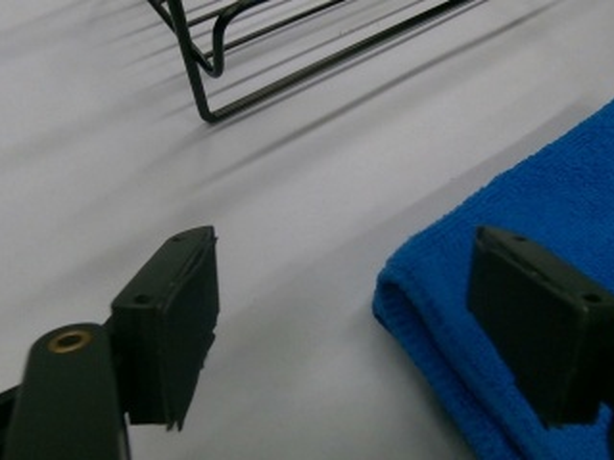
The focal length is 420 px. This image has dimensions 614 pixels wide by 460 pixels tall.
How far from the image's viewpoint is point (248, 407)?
0.408ft

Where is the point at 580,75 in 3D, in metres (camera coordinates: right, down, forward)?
(0.130, -0.073, 0.199)

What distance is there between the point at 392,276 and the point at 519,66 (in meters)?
0.144

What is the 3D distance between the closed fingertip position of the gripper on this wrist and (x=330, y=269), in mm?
33

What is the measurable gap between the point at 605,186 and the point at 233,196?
136mm

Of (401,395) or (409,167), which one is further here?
(409,167)

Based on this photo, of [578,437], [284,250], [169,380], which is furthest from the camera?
[284,250]

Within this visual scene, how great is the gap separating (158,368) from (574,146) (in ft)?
0.529

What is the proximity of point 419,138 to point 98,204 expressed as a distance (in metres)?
0.129

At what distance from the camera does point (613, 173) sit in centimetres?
15.4

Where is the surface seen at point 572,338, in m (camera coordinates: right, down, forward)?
(0.042, 0.017, 0.066)

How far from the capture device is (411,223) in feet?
0.513

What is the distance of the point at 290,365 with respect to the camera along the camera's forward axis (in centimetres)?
13.1

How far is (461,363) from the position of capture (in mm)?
114

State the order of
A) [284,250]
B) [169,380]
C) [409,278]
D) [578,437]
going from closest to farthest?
[169,380] → [578,437] → [409,278] → [284,250]

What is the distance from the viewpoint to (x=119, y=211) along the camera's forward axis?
15.2cm

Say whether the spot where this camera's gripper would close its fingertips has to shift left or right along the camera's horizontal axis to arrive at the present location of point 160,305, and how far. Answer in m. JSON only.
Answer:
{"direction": "left", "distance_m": 0.031}

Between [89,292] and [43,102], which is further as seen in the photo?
[43,102]

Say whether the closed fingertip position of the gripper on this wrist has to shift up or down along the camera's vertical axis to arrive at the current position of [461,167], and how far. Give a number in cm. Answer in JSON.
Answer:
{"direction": "up", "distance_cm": 3.3}

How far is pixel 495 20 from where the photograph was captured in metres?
0.214

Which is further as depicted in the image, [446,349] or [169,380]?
[446,349]

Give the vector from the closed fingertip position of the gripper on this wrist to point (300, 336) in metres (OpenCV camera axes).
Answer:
(-0.010, 0.027, 0.021)

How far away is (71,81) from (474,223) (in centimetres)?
17.4

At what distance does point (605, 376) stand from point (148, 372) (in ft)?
0.241

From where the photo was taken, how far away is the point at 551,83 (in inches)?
7.68

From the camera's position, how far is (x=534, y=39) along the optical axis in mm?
209

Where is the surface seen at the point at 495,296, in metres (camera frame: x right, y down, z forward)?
(0.039, 0.014, 0.086)
